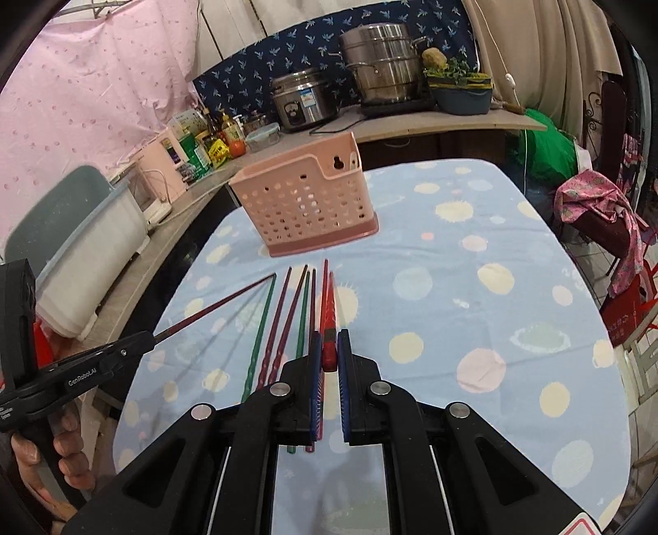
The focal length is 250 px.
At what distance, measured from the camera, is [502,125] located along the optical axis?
1.748 feet

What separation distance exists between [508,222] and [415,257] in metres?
0.16

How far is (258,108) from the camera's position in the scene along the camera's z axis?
1.12 metres

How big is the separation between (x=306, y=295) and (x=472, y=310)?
0.20 m

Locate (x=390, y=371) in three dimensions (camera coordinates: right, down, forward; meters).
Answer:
(0.057, 0.090, 0.226)

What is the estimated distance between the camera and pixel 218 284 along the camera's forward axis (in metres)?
0.41

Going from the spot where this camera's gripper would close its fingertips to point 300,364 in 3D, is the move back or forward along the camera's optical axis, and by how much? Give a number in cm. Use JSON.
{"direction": "back", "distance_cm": 3.5}

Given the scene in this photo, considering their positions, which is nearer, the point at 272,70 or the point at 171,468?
the point at 171,468

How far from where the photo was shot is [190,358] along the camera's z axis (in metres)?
0.32

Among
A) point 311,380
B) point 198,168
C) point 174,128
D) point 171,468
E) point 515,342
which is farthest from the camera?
point 174,128

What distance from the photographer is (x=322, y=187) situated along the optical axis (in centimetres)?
32.3

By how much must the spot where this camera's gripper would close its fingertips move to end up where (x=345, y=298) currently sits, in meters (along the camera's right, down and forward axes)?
(0.017, -0.010, 0.176)

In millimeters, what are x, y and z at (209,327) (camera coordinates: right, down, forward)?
(-182, 76, 349)

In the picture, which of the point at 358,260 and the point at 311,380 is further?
the point at 358,260

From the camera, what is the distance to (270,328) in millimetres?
312

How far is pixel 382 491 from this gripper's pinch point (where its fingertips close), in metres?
0.15

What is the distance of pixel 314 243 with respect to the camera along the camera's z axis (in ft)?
1.28

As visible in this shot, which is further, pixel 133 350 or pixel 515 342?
pixel 515 342

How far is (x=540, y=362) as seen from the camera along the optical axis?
0.17 m

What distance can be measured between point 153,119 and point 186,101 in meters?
0.28

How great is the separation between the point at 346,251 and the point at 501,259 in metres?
0.21

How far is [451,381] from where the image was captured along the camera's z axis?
197 millimetres

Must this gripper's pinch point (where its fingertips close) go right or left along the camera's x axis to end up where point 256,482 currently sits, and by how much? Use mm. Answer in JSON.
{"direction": "left", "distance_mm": 17}

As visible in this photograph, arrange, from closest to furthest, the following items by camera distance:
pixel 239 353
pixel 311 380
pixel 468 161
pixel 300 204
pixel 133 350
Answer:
pixel 311 380 < pixel 133 350 < pixel 239 353 < pixel 300 204 < pixel 468 161

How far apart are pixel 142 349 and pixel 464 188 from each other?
1.658 ft

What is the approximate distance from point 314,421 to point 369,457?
159 millimetres

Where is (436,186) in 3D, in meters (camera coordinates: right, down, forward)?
(0.193, -0.164, 0.417)
